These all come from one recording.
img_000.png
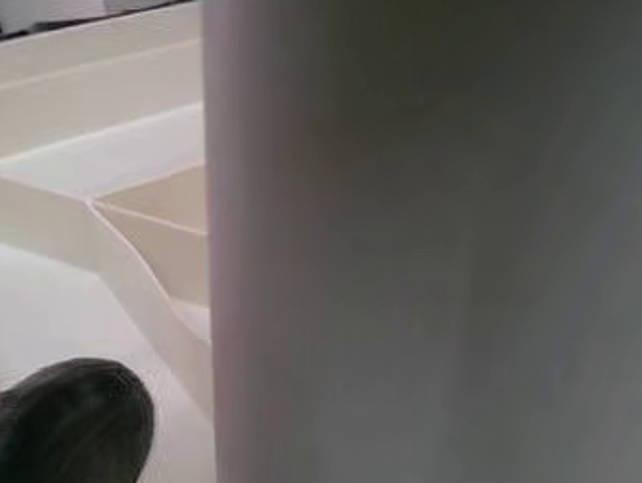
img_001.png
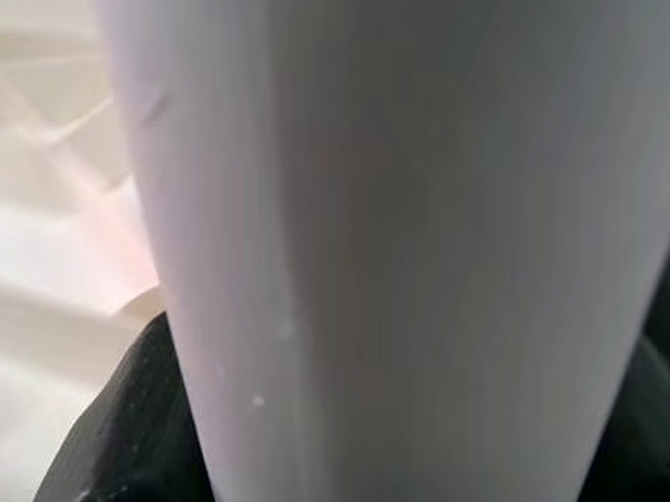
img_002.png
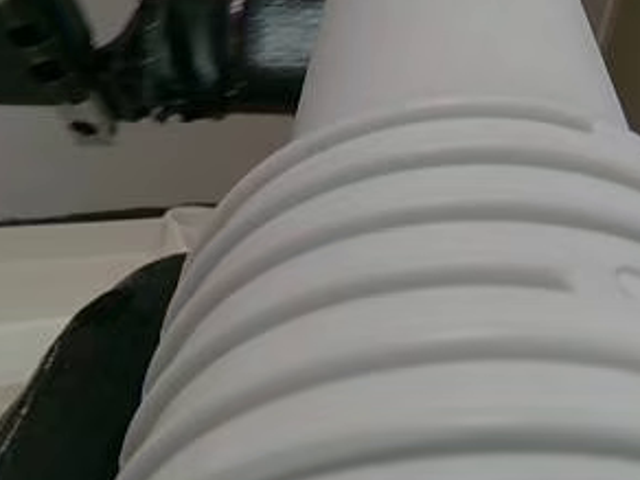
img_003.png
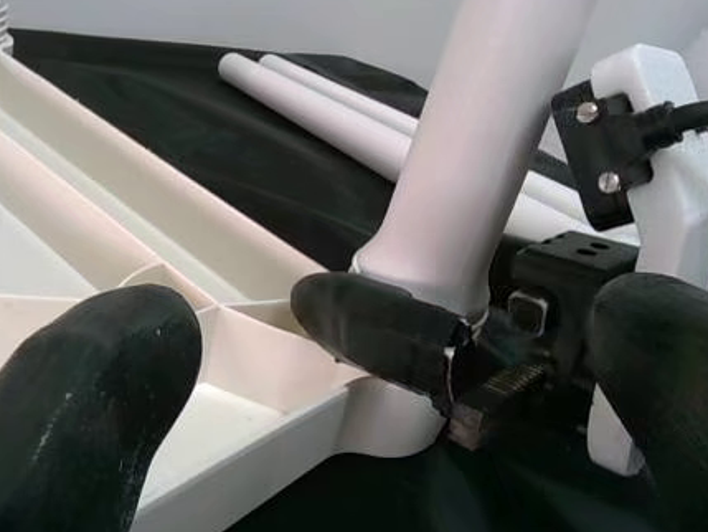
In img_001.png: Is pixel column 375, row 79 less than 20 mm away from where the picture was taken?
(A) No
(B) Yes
A
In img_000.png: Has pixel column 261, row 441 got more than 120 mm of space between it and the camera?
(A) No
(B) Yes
A
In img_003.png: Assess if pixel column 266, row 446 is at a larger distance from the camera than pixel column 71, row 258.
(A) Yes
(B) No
B
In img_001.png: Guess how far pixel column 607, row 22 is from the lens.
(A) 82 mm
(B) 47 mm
B
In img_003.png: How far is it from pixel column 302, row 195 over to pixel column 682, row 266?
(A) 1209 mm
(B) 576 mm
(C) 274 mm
C
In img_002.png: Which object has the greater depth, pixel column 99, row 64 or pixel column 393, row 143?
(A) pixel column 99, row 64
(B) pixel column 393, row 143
A
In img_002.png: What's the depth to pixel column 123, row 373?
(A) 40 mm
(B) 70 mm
B
